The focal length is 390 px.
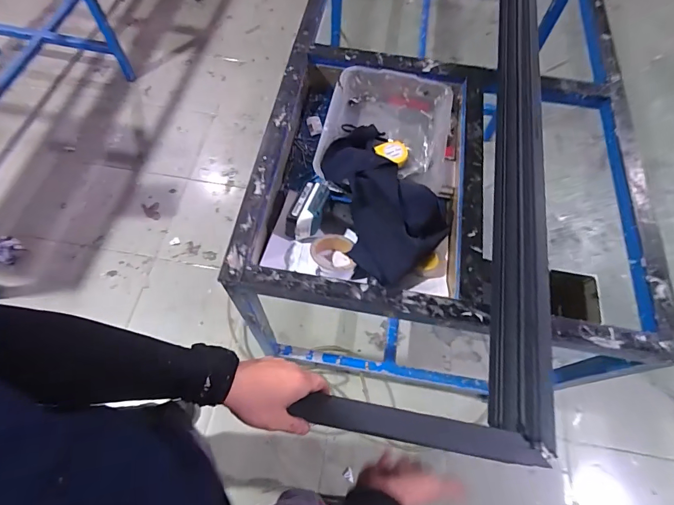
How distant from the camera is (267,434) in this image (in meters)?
1.332

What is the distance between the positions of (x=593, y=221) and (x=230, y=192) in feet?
5.519

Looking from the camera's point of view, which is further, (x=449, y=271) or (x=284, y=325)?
(x=284, y=325)

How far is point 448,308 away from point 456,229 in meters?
0.189

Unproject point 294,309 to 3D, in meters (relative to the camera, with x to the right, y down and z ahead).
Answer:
(-0.166, 0.220, 1.492)

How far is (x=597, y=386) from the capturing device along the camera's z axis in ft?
4.753

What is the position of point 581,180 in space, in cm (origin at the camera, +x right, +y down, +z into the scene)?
(115.9, -34.0, 184.5)

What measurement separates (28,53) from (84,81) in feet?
1.357

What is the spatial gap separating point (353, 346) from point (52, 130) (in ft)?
5.864

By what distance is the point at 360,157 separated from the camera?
0.839 metres

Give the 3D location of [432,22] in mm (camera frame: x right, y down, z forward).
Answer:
(593, -1438, 2423)

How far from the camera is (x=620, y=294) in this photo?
164.6 centimetres

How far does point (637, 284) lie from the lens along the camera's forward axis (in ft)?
2.405

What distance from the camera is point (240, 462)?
4.195 feet

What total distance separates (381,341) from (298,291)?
0.874 meters

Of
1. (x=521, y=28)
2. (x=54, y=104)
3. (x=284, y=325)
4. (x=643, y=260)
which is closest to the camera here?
(x=643, y=260)

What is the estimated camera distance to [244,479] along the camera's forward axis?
1.247 meters

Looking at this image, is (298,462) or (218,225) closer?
(298,462)

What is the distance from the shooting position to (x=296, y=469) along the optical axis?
126.1 centimetres

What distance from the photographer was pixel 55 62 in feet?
6.950

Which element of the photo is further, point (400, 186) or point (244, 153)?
point (244, 153)

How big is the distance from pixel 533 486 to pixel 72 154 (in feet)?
7.774

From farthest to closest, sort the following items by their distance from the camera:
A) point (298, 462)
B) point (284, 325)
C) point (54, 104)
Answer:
point (54, 104) > point (284, 325) > point (298, 462)
